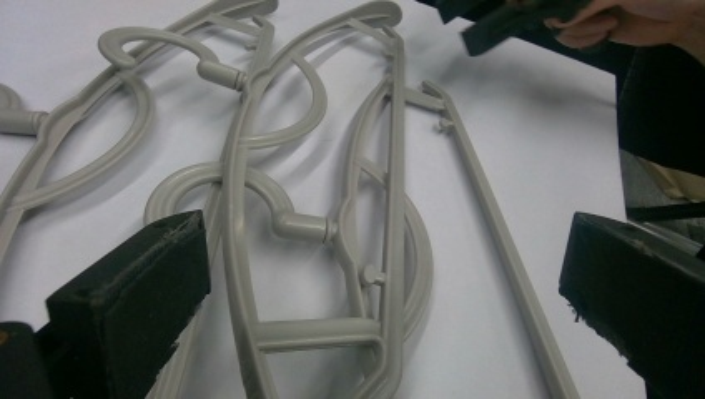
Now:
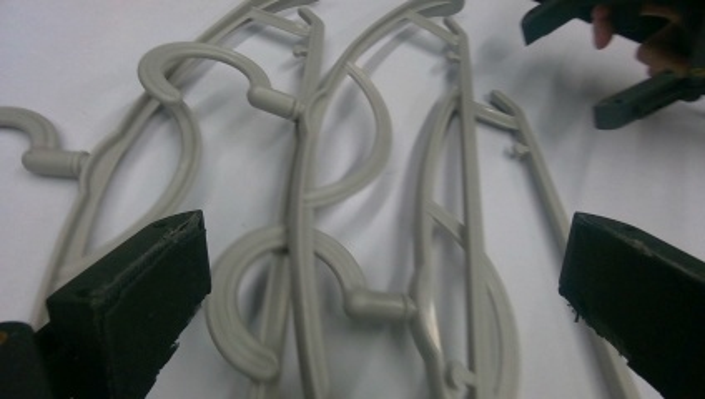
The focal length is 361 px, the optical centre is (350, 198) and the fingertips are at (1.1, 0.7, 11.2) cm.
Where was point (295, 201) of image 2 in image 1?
[231, 144]
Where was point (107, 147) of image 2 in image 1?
[67, 110]
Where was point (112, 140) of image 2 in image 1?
[72, 104]
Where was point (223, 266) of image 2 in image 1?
[162, 188]
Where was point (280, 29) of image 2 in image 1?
[235, 30]
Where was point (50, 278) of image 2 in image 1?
[2, 206]
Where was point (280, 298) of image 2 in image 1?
[213, 217]
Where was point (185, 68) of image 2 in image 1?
[145, 57]
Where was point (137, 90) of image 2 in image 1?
[100, 70]
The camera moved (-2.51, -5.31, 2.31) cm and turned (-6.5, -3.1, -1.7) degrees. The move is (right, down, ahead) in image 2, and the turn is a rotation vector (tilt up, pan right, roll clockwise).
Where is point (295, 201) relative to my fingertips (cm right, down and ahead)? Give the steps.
Same point in image 1: (231, 144)
Lens distortion: small
Corrected for the turn = (231, 144) rotated by (6.5, 3.1, 1.7) degrees = (252, 99)
Parallax in y = 99 - 201 = -102 px
Pixels from centre = 99 - 198 = -99 px
Depth = (focal length * move down - pixels from centre * move ahead) / parallax = (361 * (-5.31) - (-99) * 2.31) / (-102) = (-1916.91 - (-228.69)) / (-102) = -1688.22 / (-102) = 16.6 cm
Right of the camera = (x - centre x) * depth / focal length = (295 - 350) * 16.6 / 361 = -2.5 cm
Down from the camera = (y - centre y) * depth / focal length = (201 - 198) * 16.6 / 361 = 0.1 cm
Offset = (right, down, depth) - fingertips = (-2.5, 0.1, 16.6) - (1.1, 0.7, 11.2) = (-3.6, -0.6, 5.4) cm
Between the fingers? no
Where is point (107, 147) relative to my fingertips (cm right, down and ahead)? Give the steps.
Same point in image 1: (67, 110)
Lens distortion: small
Corrected for the turn = (67, 110) rotated by (6.5, 3.1, 1.7) degrees = (91, 62)
Parallax in y = 62 - 147 = -85 px
Pixels from centre = 62 - 198 = -136 px
Depth = (focal length * move down - pixels from centre * move ahead) / parallax = (361 * (-5.31) - (-136) * 2.31) / (-85) = (-1916.91 - (-314.16)) / (-85) = -1602.75 / (-85) = 18.9 cm
Right of the camera ~ -12.9 cm
Down from the camera ~ -2.7 cm
Offset = (right, down, depth) - fingertips = (-12.9, -2.7, 18.9) - (1.1, 0.7, 11.2) = (-14.0, -3.4, 7.7) cm
Between the fingers? no
